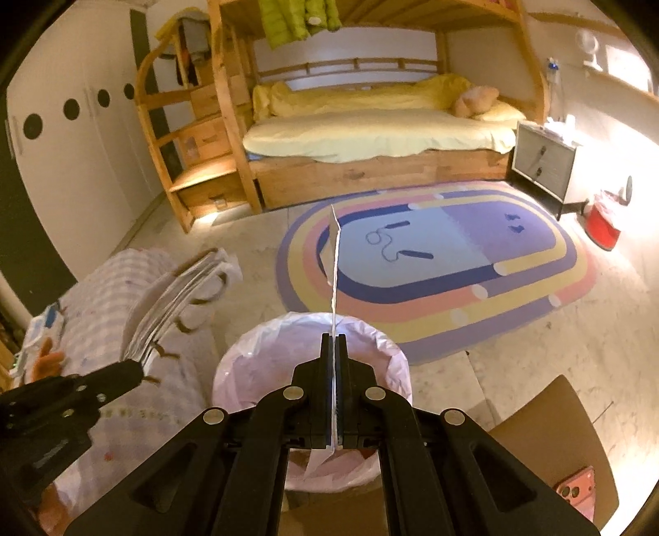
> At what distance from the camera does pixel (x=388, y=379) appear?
316 mm
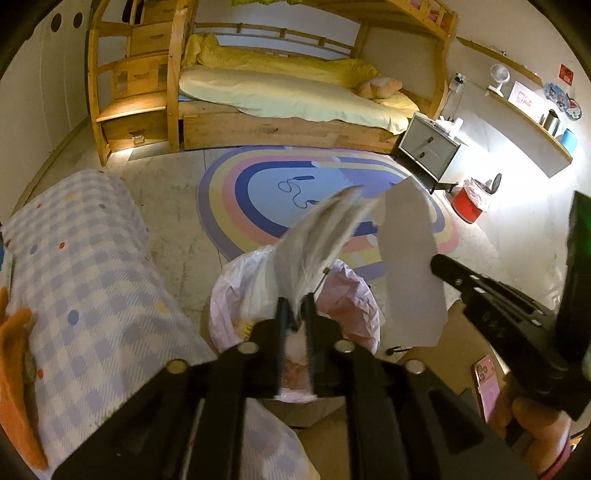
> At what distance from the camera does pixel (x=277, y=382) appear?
64 mm
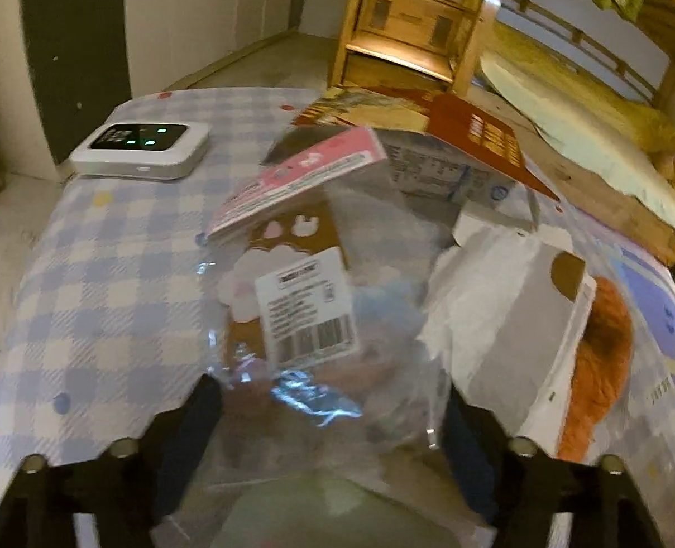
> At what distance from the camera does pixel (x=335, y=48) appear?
1936 mm
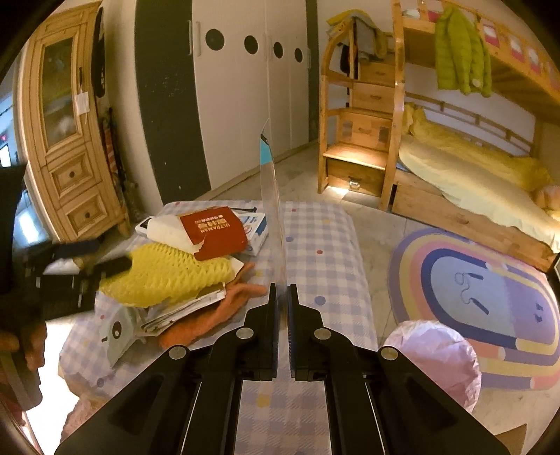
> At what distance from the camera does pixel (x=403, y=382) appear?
50 mm
